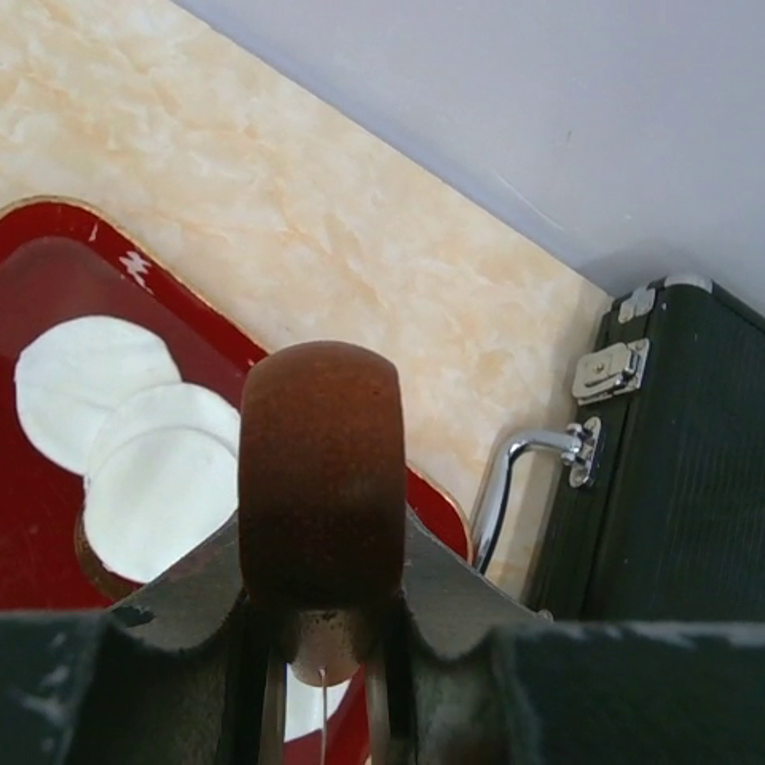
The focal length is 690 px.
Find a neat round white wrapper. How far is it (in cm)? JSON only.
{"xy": [161, 494], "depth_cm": 26.7}
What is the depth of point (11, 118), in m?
0.28
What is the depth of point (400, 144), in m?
0.36
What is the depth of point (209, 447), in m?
0.28
